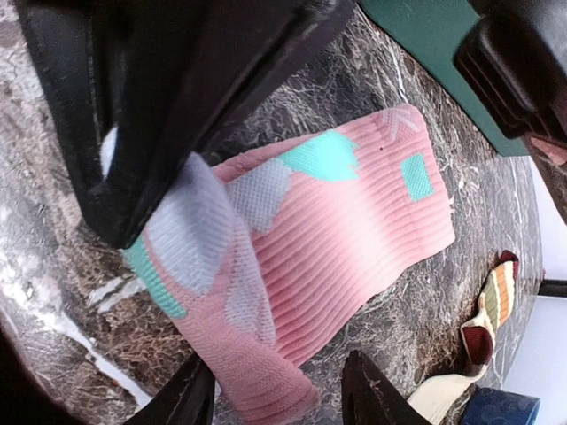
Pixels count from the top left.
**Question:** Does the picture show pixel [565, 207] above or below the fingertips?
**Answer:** above

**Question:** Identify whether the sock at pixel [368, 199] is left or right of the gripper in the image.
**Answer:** right

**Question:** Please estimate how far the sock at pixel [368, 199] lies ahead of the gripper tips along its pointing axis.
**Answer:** about 6.4 centimeters

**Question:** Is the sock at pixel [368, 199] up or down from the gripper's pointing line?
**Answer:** up

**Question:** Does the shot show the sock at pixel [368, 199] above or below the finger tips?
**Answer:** above

